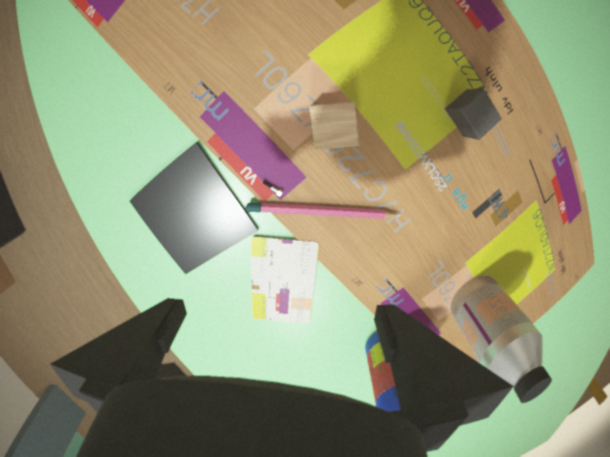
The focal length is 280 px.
What distance is there between the card near [282, 279] and the cube near [334, 125]? Tell me briefly. Answer: Somewhere around 5.3 in.
What's the depth of the bottle near [501, 336] in this frame? Tell me briefly. Answer: 6.6 in.
How far away does the surface at [396, 182] sit from the point where this was shot? Tell me briefly. Answer: Looks like 7.9 in.
In three-dimensional space, how far apart are the bottle near [501, 336] and the bolt near [273, 188]? Tell me briefly. Answer: Best guess: 8.3 in.
depth from camera for the block near [474, 113]
Tell me briefly. Answer: About 6.0 in.
Given 10 in, is the cube near [334, 125] nearer the camera than that? Reply YES or NO. Answer: YES.
